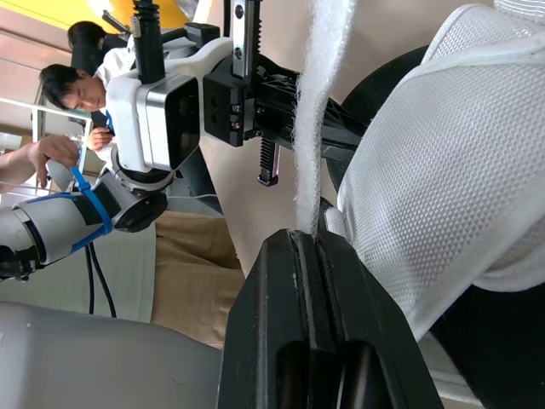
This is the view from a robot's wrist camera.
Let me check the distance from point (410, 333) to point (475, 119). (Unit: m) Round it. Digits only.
0.08

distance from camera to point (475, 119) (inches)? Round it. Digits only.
4

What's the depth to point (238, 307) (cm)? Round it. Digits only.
6

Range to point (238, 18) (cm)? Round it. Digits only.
18

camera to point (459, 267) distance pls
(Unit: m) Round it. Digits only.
0.09

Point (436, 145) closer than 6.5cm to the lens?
No

